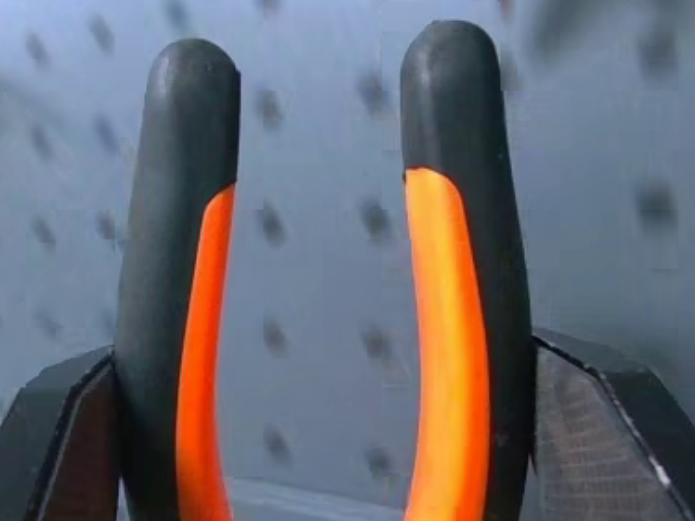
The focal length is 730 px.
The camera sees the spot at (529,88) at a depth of 134mm.
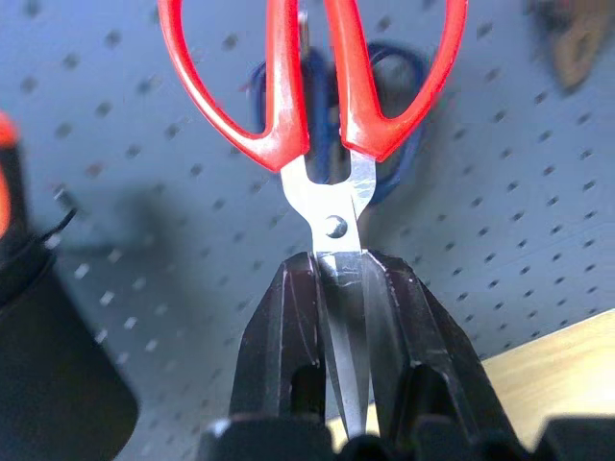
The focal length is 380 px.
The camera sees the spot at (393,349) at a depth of 71mm.
